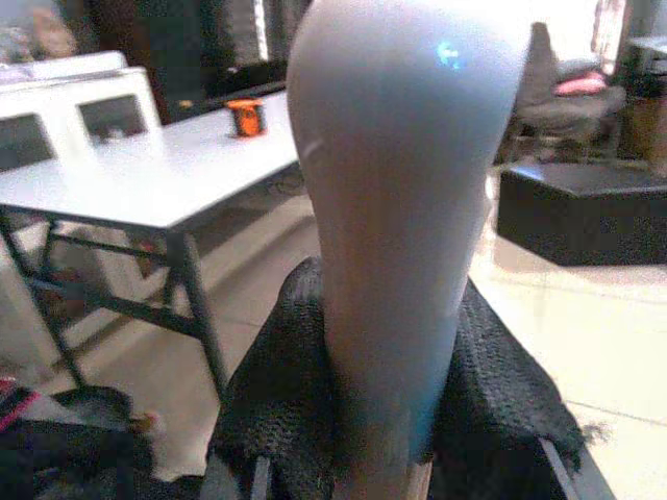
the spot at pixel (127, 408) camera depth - 35.6 in.
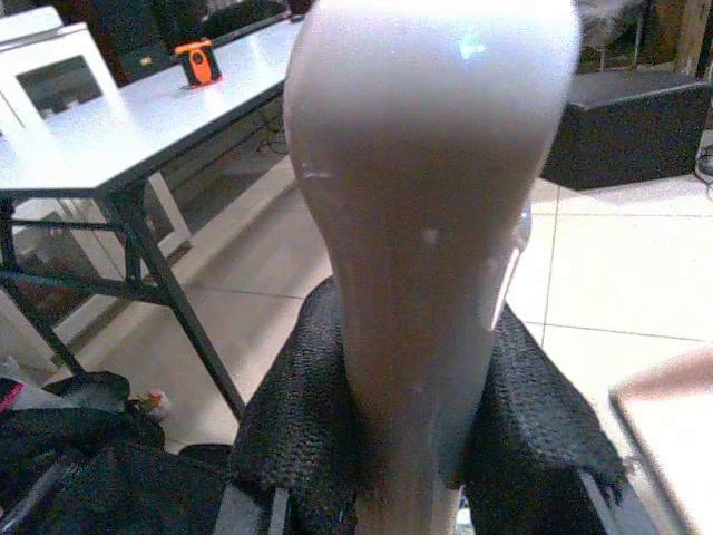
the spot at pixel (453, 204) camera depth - 2.5 in.
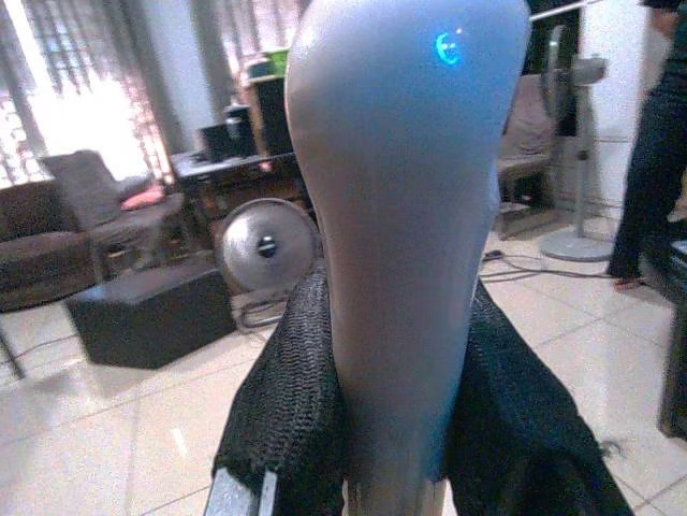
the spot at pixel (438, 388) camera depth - 2.4 in.
